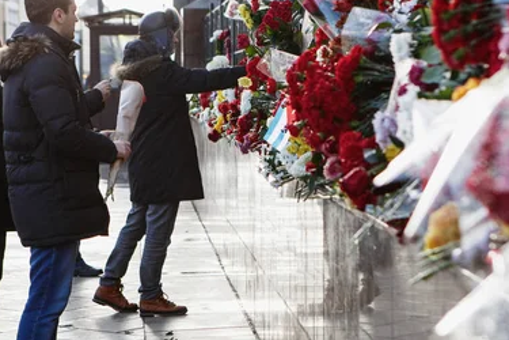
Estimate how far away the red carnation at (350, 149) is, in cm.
320.7
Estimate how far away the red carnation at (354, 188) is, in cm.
316.0
